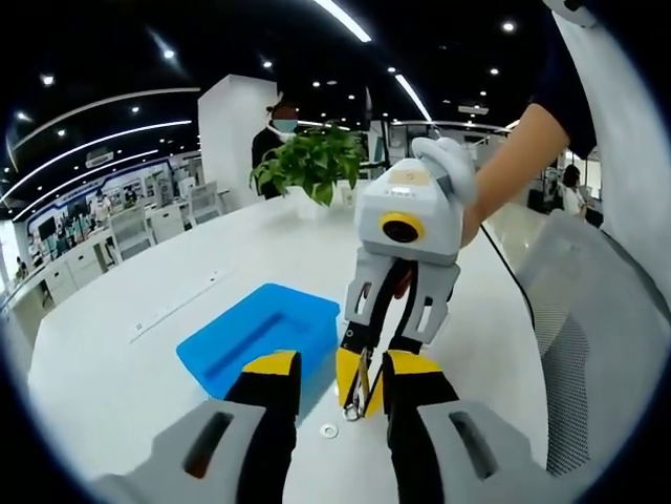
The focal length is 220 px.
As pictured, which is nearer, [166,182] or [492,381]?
[492,381]

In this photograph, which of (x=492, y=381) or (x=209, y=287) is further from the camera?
(x=209, y=287)

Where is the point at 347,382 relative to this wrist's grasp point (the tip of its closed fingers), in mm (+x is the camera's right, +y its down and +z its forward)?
(2, 36, 26)

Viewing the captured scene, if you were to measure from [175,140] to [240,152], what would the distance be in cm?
310.6

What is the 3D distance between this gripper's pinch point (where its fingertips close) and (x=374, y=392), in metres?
0.05

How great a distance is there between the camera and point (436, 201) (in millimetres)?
114

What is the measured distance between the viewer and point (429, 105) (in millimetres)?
4369

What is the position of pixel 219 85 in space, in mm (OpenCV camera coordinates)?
(-1859, -2581, 2308)

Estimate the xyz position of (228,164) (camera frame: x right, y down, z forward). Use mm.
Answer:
(-1617, -1276, 2733)

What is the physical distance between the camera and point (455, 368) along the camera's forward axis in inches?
7.78

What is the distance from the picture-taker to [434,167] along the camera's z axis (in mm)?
126

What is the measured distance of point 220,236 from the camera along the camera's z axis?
0.70 meters

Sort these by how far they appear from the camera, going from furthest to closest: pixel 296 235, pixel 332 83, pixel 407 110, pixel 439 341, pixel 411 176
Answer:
pixel 407 110 > pixel 332 83 > pixel 296 235 > pixel 439 341 > pixel 411 176

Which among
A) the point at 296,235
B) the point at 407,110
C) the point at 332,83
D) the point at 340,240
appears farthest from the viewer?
the point at 407,110

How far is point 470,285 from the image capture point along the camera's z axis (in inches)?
13.27

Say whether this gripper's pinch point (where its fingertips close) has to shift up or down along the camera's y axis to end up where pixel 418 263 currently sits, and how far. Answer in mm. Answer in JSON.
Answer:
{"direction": "up", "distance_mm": 51}

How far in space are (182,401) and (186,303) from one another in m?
0.23

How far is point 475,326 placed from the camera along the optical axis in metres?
0.25

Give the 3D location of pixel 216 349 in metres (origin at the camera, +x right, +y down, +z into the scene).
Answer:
(-0.151, 0.118, 0.222)

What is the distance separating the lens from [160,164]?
12.715 ft

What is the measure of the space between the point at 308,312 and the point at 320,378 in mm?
89

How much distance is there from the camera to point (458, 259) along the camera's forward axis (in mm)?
423

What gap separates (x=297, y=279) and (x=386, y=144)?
189.3cm

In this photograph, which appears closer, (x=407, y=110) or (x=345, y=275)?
(x=345, y=275)

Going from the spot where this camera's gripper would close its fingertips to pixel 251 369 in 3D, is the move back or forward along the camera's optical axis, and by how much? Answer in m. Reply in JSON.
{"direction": "back", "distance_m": 0.036}

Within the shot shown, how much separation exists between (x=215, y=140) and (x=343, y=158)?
3.13 metres

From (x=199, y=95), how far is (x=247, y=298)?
14.462 feet
